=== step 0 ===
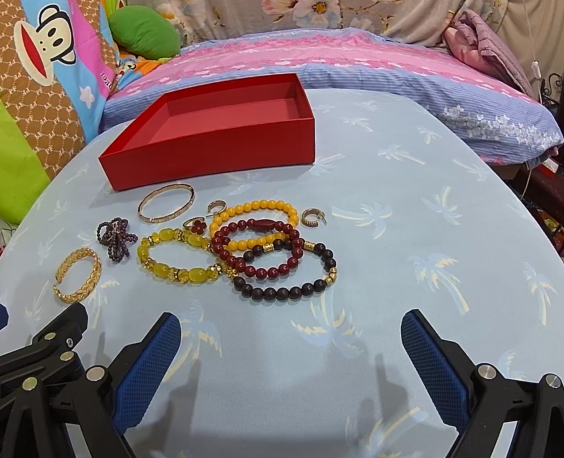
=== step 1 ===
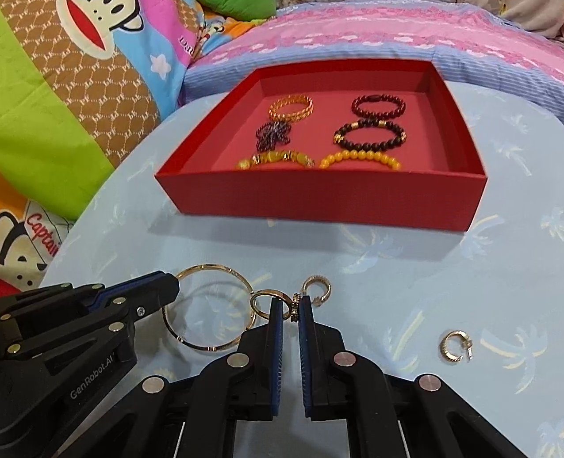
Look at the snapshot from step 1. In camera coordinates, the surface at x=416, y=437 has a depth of 4.9 cm.
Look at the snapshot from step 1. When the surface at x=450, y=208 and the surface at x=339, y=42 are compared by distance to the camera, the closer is the surface at x=450, y=208.
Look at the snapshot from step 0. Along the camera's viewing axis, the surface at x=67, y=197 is 30.0 cm out.
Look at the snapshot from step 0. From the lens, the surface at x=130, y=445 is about 10.2 cm away.
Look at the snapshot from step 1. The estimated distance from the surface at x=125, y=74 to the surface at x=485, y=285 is 54.8 cm.
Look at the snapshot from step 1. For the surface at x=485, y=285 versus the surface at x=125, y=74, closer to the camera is the surface at x=485, y=285.
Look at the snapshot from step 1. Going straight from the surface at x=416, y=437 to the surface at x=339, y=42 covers 54.5 cm.
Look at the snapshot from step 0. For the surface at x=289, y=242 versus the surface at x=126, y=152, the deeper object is the surface at x=126, y=152.
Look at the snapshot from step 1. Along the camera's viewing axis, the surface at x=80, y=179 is 32.5 cm out.
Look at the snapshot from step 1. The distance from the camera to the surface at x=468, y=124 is 23.4 cm.
